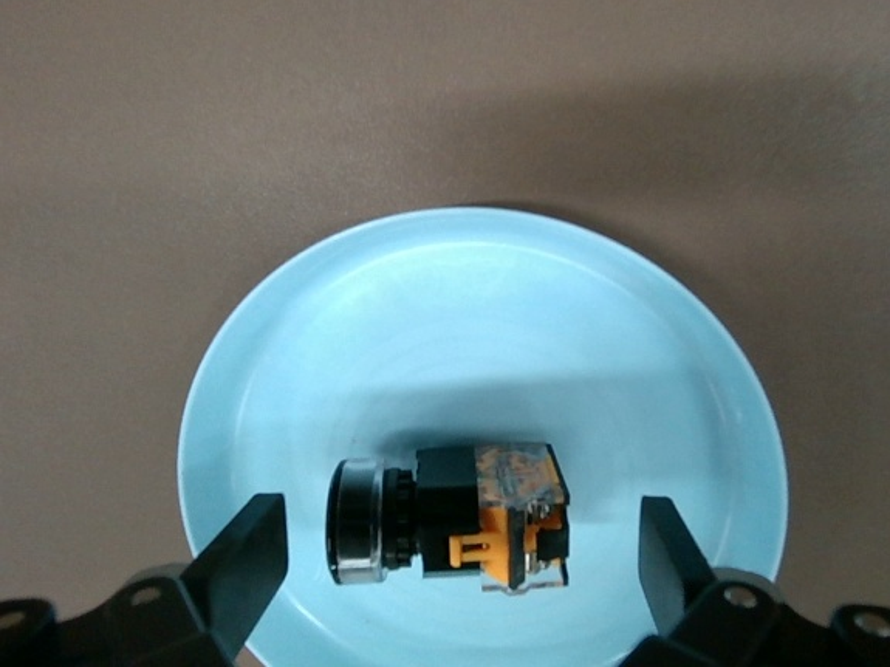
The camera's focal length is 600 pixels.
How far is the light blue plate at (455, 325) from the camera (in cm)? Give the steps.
Real span: about 17.8 cm
Edges: (180, 437), (779, 437)
Span in the image = 779 - 180 = 599 px
Depth = focal length * real span / span in the image = 600 * 17.8 / 599 = 17.8 cm
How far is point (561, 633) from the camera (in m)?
0.206
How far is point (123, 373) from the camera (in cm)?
20.1
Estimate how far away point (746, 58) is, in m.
0.164
